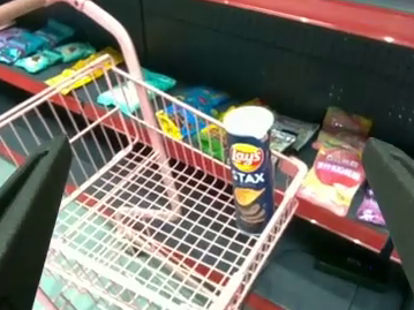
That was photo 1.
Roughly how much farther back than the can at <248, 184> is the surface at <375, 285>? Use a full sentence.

Relative to the camera, the surface at <375, 285> is deeper than the can at <248, 184> by 503 mm.

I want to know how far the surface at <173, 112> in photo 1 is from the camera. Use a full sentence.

From the lens, the surface at <173, 112> in photo 1 is about 955 mm away.

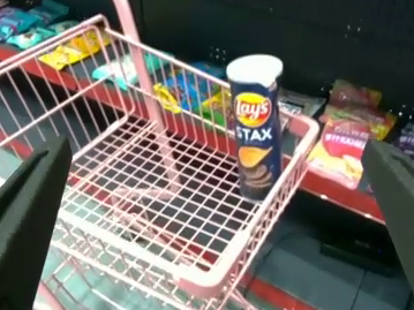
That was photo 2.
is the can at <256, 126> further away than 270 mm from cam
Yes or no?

yes

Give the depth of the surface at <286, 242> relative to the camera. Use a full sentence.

The photo places the surface at <286, 242> at a depth of 1083 mm.

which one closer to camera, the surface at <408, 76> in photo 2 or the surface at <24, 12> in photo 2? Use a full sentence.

Between the surface at <408, 76> in photo 2 and the surface at <24, 12> in photo 2, the one that comes first in depth is the surface at <408, 76> in photo 2.

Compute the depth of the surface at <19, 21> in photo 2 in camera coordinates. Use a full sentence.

Looking through the camera, the surface at <19, 21> in photo 2 is about 1202 mm away.

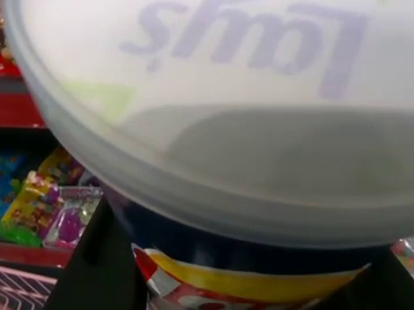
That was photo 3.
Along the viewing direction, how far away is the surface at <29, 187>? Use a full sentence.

From the viewpoint of this photo, the surface at <29, 187> is 805 mm away.

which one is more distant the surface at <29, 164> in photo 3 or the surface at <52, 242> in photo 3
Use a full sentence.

Ranking the surface at <29, 164> in photo 3 and the surface at <52, 242> in photo 3 by depth, the farther comes out as the surface at <29, 164> in photo 3.

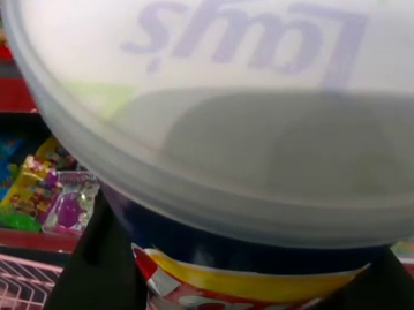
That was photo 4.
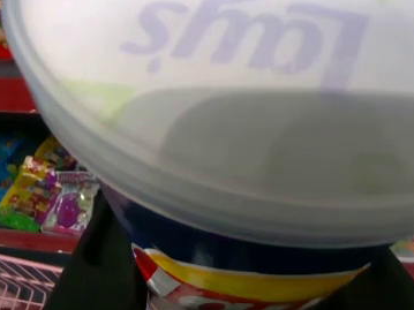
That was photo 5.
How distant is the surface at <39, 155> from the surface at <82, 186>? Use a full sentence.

The segment joining the surface at <82, 186> and the surface at <39, 155> has a length of 146 mm.

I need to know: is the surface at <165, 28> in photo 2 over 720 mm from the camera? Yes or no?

yes

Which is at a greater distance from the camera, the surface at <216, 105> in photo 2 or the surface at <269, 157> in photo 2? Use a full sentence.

Comparing the surface at <269, 157> in photo 2 and the surface at <216, 105> in photo 2, the more distant object is the surface at <216, 105> in photo 2.

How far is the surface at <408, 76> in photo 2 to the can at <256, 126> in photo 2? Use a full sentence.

From the surface at <408, 76> in photo 2 to the can at <256, 126> in photo 2 it is 538 mm.

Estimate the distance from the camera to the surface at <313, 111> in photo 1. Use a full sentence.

The distance between the lens and the surface at <313, 111> in photo 1 is 1014 mm.

